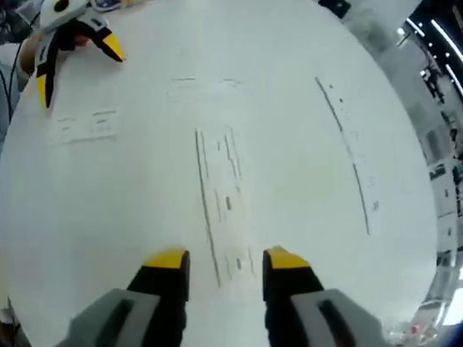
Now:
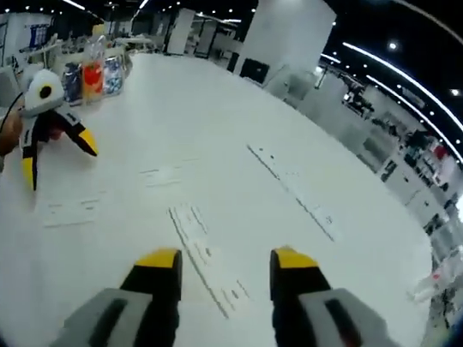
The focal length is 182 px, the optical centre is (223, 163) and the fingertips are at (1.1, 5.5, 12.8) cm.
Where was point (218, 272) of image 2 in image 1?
[231, 234]
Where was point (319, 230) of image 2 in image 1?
[361, 213]
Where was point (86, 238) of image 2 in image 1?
[94, 156]
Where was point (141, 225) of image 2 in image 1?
[157, 148]
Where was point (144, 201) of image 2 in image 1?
[168, 117]
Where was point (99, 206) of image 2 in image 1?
[114, 119]
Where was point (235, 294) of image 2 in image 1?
[239, 263]
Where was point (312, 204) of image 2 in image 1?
[366, 179]
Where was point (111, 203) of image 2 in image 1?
[130, 116]
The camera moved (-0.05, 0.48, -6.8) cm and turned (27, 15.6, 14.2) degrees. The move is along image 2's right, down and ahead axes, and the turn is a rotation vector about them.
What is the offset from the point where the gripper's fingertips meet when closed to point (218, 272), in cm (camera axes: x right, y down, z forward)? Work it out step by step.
Match in image 1: (231, 234)
Lens distortion: too large to triangulate
Depth ≈ 18.6 cm
Right of the camera ≈ -0.6 cm
Down from the camera ≈ 12.8 cm
From the fingertips = (right, down, depth) − fingertips = (-0.6, 12.8, 18.6) − (1.1, 5.5, 12.8) = (-1.7, 7.3, 5.8) cm
Between the fingers? no
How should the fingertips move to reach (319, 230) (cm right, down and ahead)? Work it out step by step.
Match in image 1: (361, 213)
Lens distortion: too large to triangulate
Depth ≈ 28.2 cm
Right of the camera ≈ 17.4 cm
Down from the camera ≈ 12.1 cm
From the fingertips = (right, down, depth) − fingertips = (17.4, 12.1, 28.2) − (1.1, 5.5, 12.8) = (16.3, 6.6, 15.4) cm
Between the fingers? no
